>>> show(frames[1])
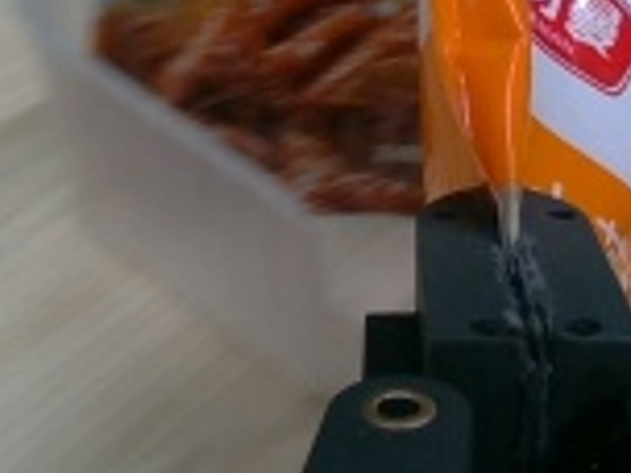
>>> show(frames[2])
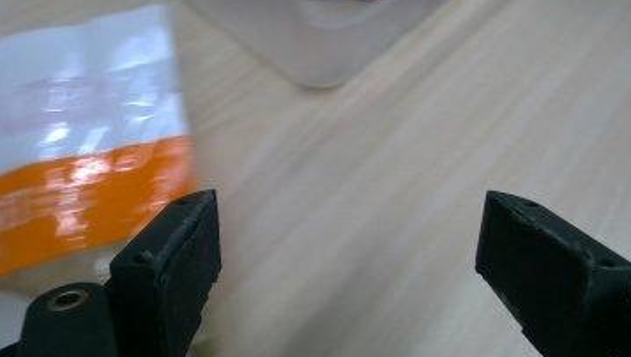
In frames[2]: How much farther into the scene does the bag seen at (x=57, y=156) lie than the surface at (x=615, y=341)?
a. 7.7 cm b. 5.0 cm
a. 7.7 cm
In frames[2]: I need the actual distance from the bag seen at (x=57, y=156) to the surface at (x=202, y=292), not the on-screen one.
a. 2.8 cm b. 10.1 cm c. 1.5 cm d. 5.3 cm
b. 10.1 cm
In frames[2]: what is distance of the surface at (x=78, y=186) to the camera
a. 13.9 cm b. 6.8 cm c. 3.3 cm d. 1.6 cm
a. 13.9 cm
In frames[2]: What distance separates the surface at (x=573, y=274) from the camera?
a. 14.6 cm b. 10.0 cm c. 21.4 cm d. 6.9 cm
d. 6.9 cm
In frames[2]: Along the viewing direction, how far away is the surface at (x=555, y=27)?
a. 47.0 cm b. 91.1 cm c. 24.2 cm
c. 24.2 cm
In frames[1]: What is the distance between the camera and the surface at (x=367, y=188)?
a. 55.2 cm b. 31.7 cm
b. 31.7 cm
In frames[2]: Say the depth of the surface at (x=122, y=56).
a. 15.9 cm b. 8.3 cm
a. 15.9 cm
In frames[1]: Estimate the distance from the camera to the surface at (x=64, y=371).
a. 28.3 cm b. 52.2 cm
a. 28.3 cm
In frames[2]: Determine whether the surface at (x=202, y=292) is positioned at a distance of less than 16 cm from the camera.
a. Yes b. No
a. Yes
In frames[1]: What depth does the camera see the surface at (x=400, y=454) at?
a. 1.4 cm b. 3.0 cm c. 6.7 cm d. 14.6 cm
c. 6.7 cm
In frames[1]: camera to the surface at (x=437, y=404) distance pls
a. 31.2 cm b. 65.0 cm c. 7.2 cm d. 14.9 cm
c. 7.2 cm
